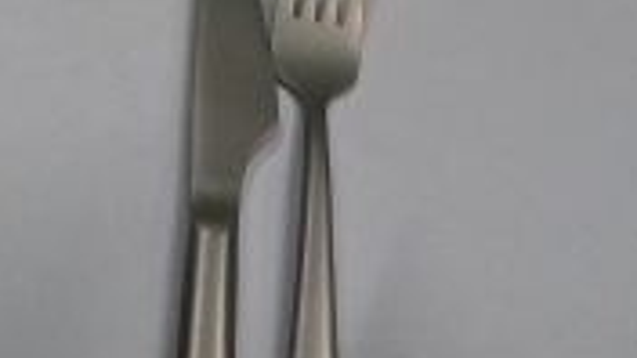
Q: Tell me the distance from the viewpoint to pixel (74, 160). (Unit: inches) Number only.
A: 7
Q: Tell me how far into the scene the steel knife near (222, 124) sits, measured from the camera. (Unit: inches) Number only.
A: 7
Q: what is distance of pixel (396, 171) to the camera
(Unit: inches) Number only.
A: 7
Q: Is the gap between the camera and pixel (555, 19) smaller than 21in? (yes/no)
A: Yes
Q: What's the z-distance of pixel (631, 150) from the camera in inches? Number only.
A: 8
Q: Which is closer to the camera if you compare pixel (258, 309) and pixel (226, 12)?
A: pixel (258, 309)
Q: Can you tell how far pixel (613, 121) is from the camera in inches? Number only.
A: 9
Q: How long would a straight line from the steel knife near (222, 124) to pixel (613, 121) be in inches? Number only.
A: 4
